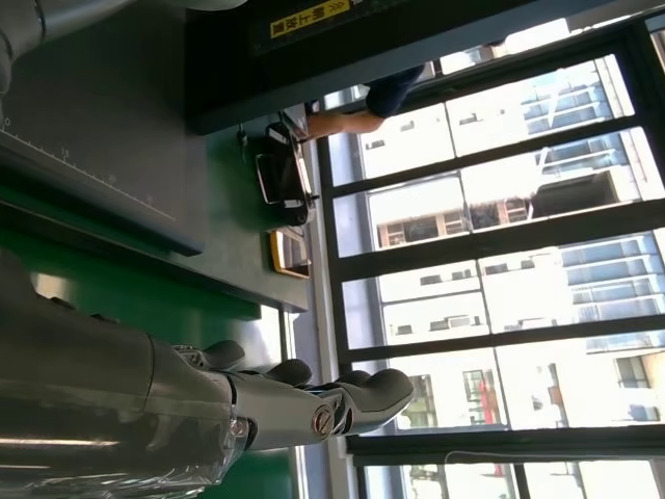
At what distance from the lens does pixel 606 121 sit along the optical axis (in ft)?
9.349

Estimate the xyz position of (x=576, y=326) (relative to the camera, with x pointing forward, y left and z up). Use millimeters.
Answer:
(2738, -1424, -456)

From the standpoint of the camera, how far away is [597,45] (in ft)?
9.652

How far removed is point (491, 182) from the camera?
3112 millimetres

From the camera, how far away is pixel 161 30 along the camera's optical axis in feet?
1.622

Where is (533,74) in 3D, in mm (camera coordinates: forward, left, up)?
(3097, -1330, 1165)

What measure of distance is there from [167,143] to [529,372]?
111.64 inches

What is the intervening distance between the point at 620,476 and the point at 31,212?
121.89 inches

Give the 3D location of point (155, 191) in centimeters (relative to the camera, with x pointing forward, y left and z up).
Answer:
(43.2, 17.6, 5.7)

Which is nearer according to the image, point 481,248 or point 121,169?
point 121,169

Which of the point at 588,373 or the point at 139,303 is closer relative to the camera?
the point at 139,303

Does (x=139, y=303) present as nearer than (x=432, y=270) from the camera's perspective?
Yes

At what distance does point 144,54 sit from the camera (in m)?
0.455

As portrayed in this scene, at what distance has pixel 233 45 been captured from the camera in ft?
1.691

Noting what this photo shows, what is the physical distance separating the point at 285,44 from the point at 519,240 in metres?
2.761

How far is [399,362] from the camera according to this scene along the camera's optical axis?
3.155 m

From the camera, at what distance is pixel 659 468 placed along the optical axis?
8.065 ft

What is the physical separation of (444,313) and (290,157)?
2.531m

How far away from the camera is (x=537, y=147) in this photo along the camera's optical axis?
118.86 inches

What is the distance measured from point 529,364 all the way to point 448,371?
0.488 metres

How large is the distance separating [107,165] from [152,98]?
0.117 m
